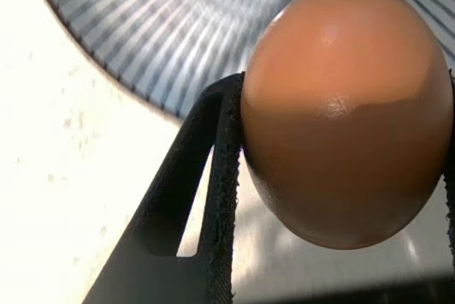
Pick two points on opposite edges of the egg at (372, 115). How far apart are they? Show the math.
Real span ~ 4.0 cm
Opposite edges: (241, 115), (452, 115)
Apparent span = 452 - 241 = 211 px
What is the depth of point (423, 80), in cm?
10.0
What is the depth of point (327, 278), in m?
0.289
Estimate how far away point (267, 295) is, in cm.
29.0
